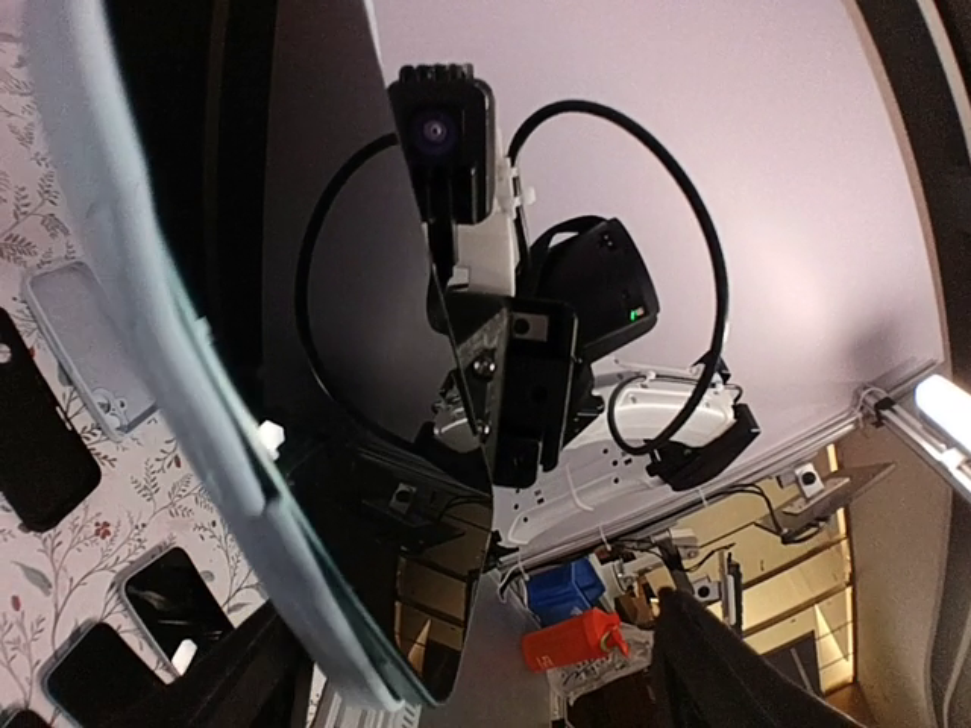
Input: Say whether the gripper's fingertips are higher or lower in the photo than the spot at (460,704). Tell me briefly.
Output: The gripper's fingertips are higher in the photo.
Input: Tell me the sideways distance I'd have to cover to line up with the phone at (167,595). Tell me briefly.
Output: Maybe 224 mm left.
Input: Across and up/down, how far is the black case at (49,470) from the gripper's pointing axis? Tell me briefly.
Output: Move the gripper 286 mm left and 90 mm down.
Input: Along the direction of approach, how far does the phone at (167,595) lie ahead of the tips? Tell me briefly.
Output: Estimated 131 mm.
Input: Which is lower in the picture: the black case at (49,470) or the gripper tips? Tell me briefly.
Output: In the picture, the gripper tips appear lower than the black case at (49,470).
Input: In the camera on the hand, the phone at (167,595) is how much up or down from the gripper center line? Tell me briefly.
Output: It's 194 mm down.
